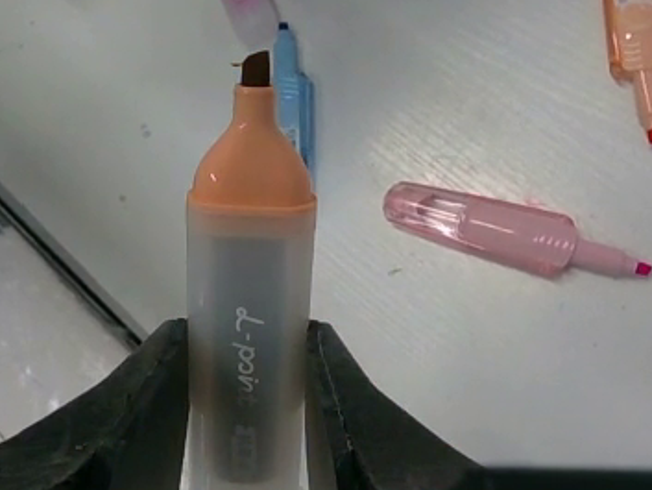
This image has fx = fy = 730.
Question: please estimate depth for the uncapped orange highlighter at <253, 233>
Report lengths in mm. Leave out the unit.
Answer: 127

Question: Distance of the spot at <429, 280> from the lens in mm? Leave out the unit.
Answer: 340

Question: Say the depth of the spot at <359, 428>. Report lengths in mm. Leave out the unit.
Answer: 91

Question: Please determine how far apart the uncapped orange highlighter at <253, 233> and the spot at <423, 285> are. Report lengths in mm. Leave out the unit.
Answer: 222

Question: Find the depth of the spot at <102, 256>. Report lengths in mm. Leave out the unit.
Answer: 399

Question: Compute the norm of the vector from the spot at <410, 178> to the spot at <558, 78>. Report lengths in mm. Leave out the unit.
Answer: 79

